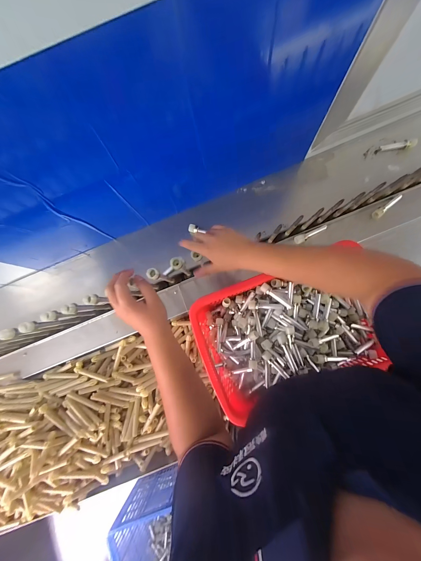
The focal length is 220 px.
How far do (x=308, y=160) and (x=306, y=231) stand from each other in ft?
0.730

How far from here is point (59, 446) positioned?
55.7 centimetres

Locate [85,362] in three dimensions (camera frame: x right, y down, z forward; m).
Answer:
(-0.369, 0.243, 0.648)

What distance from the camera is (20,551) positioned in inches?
48.03

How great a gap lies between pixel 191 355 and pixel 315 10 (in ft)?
3.067

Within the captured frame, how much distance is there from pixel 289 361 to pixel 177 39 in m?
0.888

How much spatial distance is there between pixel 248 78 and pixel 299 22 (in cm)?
15.4

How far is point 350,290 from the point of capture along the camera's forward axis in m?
0.386

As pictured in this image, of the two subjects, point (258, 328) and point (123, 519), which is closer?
point (258, 328)

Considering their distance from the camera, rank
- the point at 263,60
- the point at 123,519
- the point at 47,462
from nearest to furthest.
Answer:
1. the point at 47,462
2. the point at 263,60
3. the point at 123,519

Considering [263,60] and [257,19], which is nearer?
[257,19]

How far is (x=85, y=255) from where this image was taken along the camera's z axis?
0.702 meters

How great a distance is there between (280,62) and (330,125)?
23.0 cm

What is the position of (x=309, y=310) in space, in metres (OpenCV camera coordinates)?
(0.277, 0.084, 0.617)

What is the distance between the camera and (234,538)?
19.3cm

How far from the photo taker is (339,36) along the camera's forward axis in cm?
53.2

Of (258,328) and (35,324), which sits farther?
(258,328)

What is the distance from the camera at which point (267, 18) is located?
0.535 metres

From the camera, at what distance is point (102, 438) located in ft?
1.917

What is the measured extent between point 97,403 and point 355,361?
0.731 m

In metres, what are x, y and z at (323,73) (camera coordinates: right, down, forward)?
(0.304, -0.557, 0.590)

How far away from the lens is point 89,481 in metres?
0.580

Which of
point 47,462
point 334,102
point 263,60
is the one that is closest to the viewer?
point 334,102
